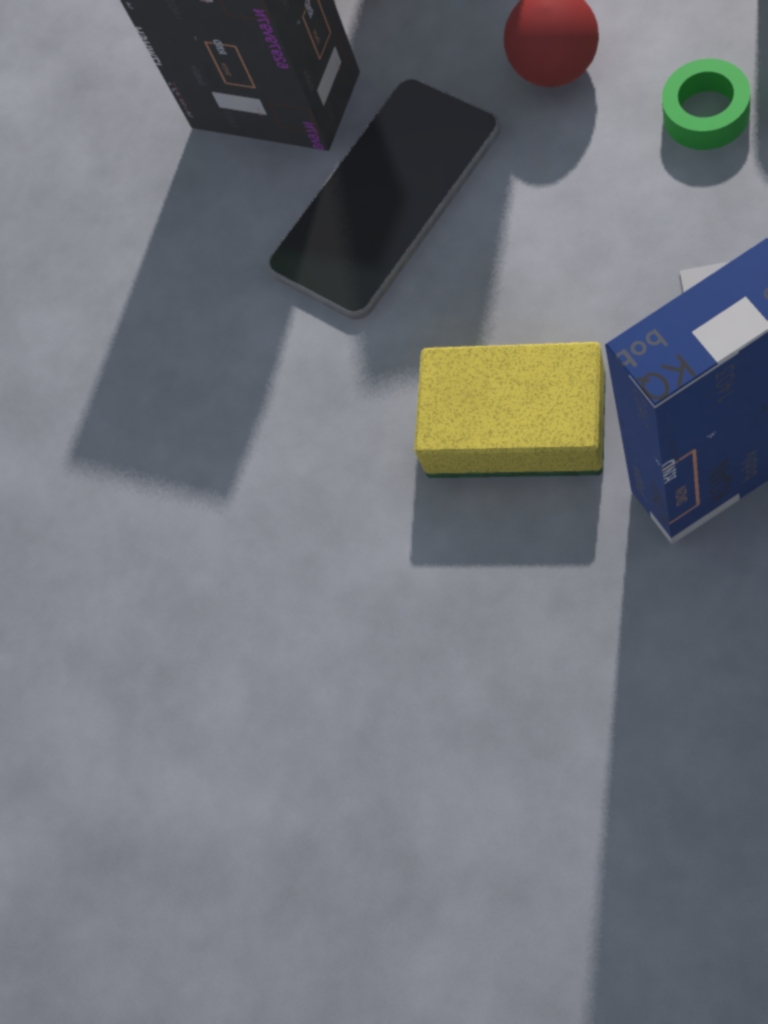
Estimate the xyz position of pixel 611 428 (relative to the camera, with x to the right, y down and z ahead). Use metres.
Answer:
(0.125, -0.046, 0.833)

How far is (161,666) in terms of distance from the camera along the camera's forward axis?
840 millimetres

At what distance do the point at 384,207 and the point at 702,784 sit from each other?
38.8 cm

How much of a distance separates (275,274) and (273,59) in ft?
0.407

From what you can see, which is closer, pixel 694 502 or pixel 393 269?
pixel 694 502

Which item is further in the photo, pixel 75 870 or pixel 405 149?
pixel 405 149

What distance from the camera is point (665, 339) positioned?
2.147 ft

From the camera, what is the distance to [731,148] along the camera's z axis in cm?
88.1

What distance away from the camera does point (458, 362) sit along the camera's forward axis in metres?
0.828

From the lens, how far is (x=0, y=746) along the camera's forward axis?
33.20 inches

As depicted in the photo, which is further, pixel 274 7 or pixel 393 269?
pixel 393 269

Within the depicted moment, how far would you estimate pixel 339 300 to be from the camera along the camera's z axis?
2.925ft

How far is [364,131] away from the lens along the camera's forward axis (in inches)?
36.69

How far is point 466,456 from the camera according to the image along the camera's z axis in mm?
812

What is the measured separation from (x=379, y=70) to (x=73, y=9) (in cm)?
23.1

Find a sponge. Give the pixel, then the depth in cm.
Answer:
[511,411], 81.0 cm

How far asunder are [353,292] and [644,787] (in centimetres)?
33.4

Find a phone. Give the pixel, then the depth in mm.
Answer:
(384, 198), 911 mm

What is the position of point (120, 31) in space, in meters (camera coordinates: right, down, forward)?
(-0.177, -0.323, 1.015)
